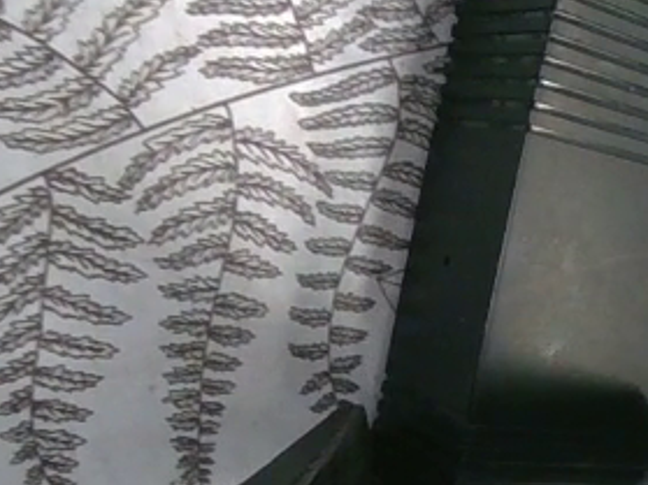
[request] Point (502, 161) and point (68, 61): distance in cm?
[reply] 5.5
[request] what is distance of point (133, 93) to the camera
I need it in cm.
[reply] 13.5
[request] I'd like the distance from the camera to point (145, 198). I need it in cm.
[reply] 13.7
[request] Give the depth of point (502, 161) relative to the camera. I need it in cm.
[reply] 13.3
[request] For this image, determine the depth of point (567, 472). I need it in cm.
[reply] 13.8
[request] Estimate the distance that separates point (145, 198) and point (168, 414). I need it in cm.
[reply] 3.0
